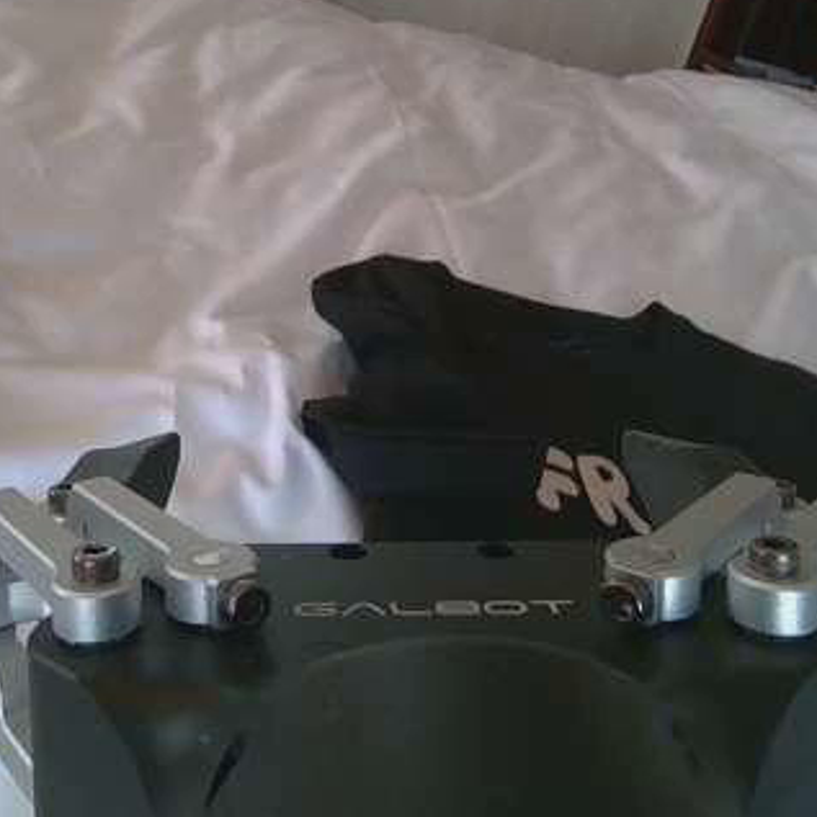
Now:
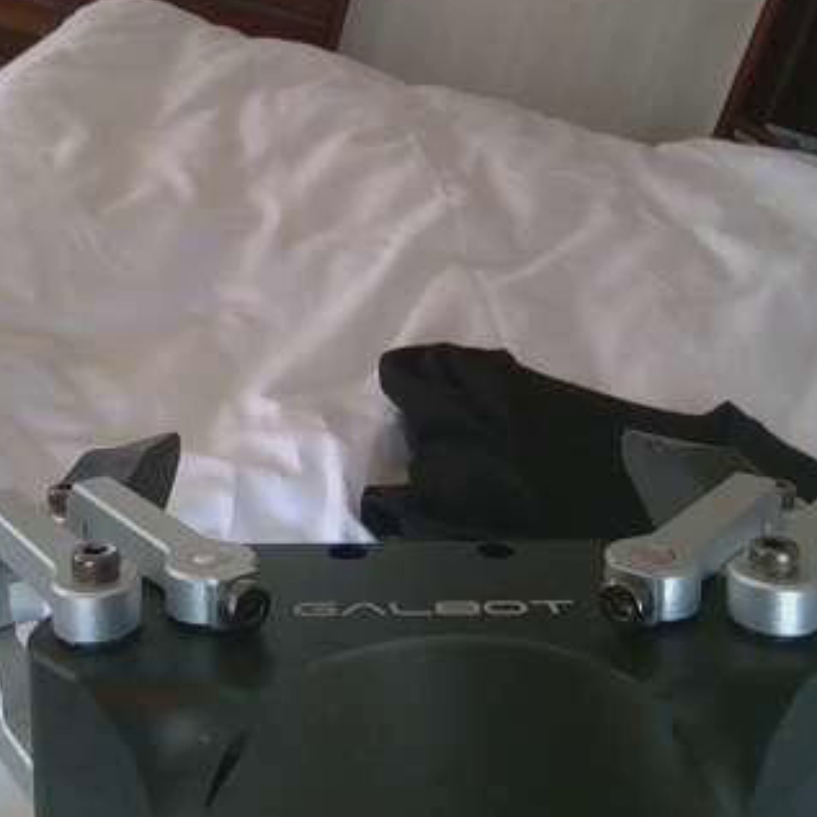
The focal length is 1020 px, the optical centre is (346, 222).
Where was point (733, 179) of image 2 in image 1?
[697, 107]
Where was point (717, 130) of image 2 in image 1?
[686, 62]
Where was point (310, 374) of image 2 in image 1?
[258, 296]
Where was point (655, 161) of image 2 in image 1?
[620, 91]
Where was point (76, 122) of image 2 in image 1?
[24, 58]
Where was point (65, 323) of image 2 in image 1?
[7, 251]
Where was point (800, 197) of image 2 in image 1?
[764, 123]
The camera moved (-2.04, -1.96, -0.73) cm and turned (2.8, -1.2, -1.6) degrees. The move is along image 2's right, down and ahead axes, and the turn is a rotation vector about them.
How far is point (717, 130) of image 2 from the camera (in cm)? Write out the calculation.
Match in image 1: (686, 62)
Lens distortion: small
Corrected for the turn = (686, 62) rotated by (-2.8, 1.2, 1.6) degrees = (711, 122)
Shift in y = 122 − 130 = -8 px, too small to triangulate
Depth by eye ≈ 382.8 cm
